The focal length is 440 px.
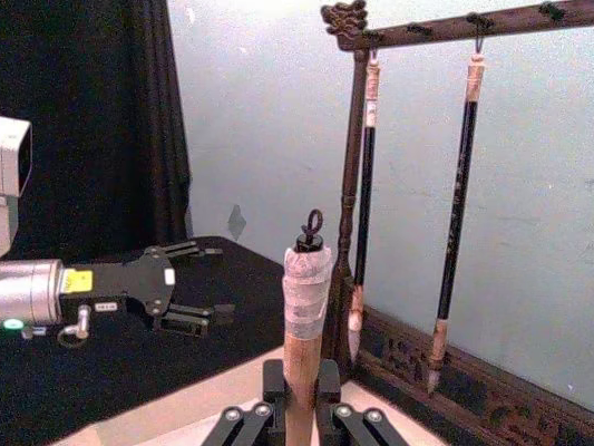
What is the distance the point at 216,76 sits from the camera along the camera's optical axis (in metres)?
0.849

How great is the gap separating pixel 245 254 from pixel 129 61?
497 mm

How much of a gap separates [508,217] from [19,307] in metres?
0.468

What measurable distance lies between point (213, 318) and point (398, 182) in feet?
1.009

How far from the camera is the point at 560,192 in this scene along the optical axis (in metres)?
0.423

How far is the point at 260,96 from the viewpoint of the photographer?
0.755 meters

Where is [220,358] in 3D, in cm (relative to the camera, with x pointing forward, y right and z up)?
(50.1, -8.9, -15.7)

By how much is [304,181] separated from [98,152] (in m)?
0.502

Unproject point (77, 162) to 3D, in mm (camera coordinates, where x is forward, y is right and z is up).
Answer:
(912, -466, 129)

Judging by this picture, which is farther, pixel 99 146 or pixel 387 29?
pixel 99 146

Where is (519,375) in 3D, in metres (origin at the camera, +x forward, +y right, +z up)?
(0.485, 0.245, -0.167)

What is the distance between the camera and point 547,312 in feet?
1.480

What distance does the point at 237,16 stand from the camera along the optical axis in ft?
2.501

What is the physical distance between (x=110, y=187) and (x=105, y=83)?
22.3cm

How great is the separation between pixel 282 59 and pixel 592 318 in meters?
0.536

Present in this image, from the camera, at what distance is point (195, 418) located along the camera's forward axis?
40.9 centimetres

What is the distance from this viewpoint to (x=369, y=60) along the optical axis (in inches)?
13.87

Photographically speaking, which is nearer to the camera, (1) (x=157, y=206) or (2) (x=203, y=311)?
(2) (x=203, y=311)

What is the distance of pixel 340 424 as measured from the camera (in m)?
0.130

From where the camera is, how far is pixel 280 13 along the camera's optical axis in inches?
26.75

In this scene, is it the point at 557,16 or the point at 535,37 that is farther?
the point at 535,37

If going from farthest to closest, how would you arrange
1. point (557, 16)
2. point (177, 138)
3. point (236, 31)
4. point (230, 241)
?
point (177, 138), point (230, 241), point (236, 31), point (557, 16)

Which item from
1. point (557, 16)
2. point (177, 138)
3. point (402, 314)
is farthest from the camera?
point (177, 138)
